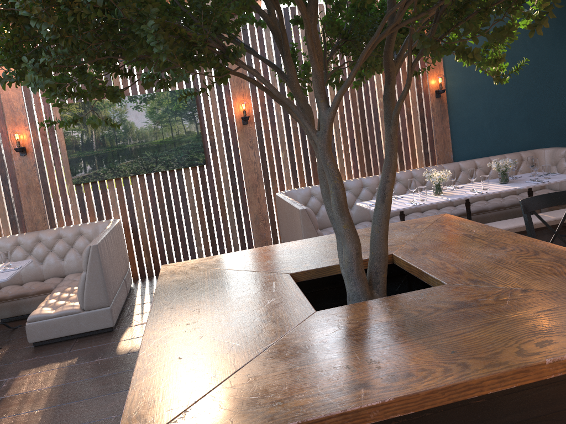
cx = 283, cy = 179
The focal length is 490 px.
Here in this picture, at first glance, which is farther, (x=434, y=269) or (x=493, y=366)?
(x=434, y=269)

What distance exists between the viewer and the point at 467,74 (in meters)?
6.99

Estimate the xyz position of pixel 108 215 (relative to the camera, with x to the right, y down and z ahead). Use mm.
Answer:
(-2221, 457, 6208)

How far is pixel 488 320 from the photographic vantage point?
4.94 ft

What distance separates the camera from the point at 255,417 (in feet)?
3.85

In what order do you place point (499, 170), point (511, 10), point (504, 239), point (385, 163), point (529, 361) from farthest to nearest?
point (499, 170) → point (504, 239) → point (385, 163) → point (511, 10) → point (529, 361)

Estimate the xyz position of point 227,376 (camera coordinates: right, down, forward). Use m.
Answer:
(-0.16, 0.56, 1.39)

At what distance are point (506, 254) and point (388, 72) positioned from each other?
3.07ft

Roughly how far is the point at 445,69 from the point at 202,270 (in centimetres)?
553

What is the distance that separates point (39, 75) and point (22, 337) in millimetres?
4040

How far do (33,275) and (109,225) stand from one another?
116 centimetres

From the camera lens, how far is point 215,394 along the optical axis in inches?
51.2

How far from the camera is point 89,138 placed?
6.03m

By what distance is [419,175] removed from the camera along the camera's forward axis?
6681 mm

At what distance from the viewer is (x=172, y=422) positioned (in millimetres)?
1198

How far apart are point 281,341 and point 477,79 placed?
643 cm

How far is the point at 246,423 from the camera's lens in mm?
1152

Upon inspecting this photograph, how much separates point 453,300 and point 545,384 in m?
0.38

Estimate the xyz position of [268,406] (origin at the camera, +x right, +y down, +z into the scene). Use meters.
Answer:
(-0.03, 0.56, 1.21)

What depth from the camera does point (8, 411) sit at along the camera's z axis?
11.1 feet

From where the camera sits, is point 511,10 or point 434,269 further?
point 434,269

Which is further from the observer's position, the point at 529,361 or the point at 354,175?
the point at 354,175

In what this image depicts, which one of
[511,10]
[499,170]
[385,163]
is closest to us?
[511,10]
